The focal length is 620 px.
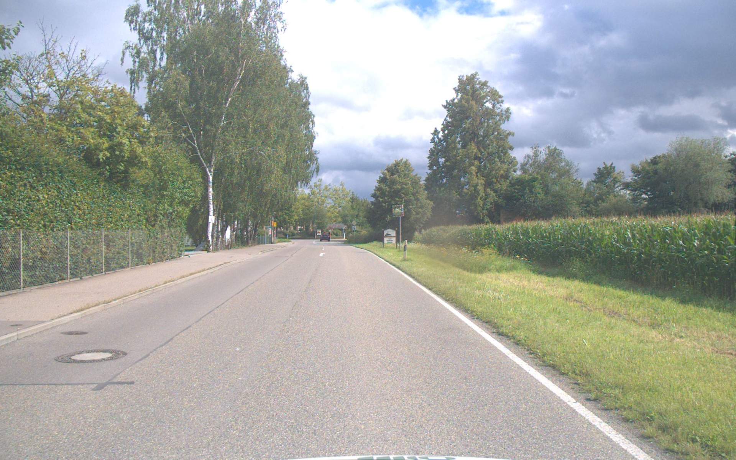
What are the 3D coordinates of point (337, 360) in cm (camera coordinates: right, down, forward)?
(-42, 149, 718)

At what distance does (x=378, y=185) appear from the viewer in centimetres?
7804

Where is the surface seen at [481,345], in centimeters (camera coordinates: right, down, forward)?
(141, 149, 810)

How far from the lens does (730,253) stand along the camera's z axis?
14.8 m

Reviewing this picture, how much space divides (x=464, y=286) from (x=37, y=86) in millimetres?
13757

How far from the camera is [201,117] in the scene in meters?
37.0

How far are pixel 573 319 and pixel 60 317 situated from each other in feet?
26.5

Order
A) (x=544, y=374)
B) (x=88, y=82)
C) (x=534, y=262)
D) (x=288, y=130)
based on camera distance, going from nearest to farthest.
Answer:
1. (x=544, y=374)
2. (x=88, y=82)
3. (x=534, y=262)
4. (x=288, y=130)

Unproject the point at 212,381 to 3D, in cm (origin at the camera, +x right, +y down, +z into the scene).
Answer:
(-160, 146, 612)

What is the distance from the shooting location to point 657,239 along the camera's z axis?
1766cm

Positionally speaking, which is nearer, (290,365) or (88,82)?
(290,365)

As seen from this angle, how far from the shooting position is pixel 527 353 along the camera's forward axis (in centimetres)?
779

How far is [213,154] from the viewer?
37448mm

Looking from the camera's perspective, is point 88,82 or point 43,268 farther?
point 88,82

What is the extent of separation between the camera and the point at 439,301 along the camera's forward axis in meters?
13.0

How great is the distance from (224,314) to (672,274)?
498 inches

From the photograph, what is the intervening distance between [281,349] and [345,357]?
1042 millimetres

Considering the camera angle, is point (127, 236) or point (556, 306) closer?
point (556, 306)

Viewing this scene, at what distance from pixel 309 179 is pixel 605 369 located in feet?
175

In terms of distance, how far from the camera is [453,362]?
23.3ft

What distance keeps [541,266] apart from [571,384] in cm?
2025

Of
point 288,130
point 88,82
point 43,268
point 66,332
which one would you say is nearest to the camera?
point 66,332

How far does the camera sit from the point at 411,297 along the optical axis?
44.8ft
